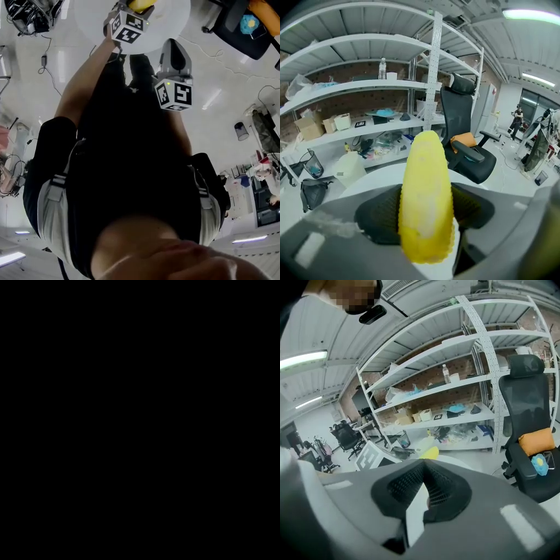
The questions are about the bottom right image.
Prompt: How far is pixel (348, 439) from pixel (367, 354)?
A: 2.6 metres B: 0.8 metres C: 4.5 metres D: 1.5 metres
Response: A

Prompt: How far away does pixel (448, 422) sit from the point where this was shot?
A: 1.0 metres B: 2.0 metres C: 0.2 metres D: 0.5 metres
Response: A

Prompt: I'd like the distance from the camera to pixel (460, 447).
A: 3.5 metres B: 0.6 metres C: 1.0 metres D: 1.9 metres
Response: C

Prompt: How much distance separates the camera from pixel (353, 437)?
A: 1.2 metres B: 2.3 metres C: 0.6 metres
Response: B

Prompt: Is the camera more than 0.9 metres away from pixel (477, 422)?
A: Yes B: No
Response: A

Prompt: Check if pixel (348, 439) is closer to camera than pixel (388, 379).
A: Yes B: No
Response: B

